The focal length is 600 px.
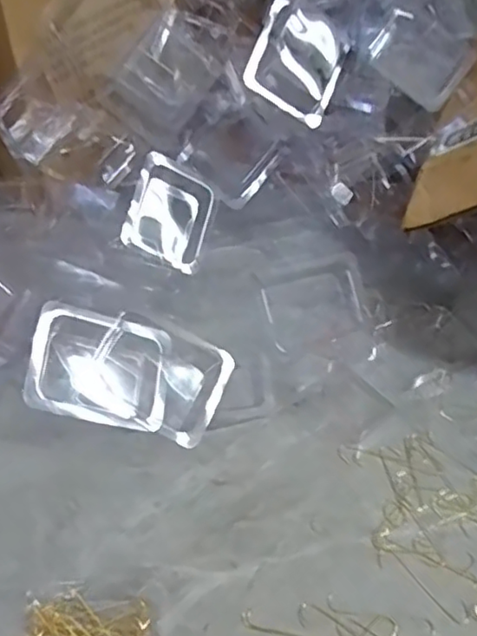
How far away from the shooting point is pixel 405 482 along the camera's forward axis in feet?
1.336

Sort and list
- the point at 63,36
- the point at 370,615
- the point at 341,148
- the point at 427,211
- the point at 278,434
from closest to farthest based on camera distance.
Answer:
the point at 370,615 < the point at 278,434 < the point at 427,211 < the point at 63,36 < the point at 341,148

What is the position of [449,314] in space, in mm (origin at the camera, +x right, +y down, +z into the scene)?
(187, -3, 531)

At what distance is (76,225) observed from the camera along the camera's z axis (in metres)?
0.512

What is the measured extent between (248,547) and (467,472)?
16.5cm

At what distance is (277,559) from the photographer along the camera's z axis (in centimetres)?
36.6

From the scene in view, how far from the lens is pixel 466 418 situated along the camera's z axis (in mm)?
444

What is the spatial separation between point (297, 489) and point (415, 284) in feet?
0.814

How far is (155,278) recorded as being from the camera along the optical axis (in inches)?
20.02

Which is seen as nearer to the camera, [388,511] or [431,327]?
[388,511]

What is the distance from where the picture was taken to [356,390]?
46.9 cm

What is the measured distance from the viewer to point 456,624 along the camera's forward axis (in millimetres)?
336

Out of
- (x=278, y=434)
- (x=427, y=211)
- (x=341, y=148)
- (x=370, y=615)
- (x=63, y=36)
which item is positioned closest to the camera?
(x=370, y=615)

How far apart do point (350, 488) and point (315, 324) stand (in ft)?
0.496

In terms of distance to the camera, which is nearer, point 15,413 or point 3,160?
point 15,413

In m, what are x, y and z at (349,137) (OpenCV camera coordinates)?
(0.108, -0.173, 0.600)

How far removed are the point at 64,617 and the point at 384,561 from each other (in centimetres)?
19.4

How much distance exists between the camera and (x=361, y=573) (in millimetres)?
359

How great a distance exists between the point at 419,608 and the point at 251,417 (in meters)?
0.172

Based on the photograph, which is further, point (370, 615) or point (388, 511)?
point (388, 511)

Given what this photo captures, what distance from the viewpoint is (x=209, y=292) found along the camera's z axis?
20.49 inches

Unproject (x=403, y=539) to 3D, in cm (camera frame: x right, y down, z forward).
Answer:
(10.7, 14.3, 37.5)

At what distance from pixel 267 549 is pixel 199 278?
24.5 centimetres
